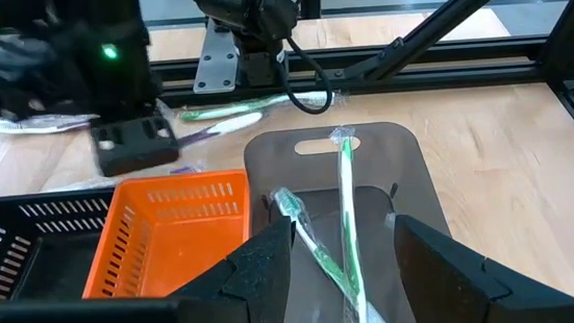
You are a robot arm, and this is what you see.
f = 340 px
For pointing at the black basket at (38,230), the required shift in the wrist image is down.
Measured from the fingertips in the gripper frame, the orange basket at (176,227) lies 136mm left, 105mm down and 180mm forward.
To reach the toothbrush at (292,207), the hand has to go left.
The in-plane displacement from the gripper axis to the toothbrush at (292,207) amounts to 27mm left and 82mm down.
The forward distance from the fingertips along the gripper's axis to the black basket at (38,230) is 171mm.
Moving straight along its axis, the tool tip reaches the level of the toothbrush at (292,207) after 177mm.
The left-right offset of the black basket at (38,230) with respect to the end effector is 260mm left.
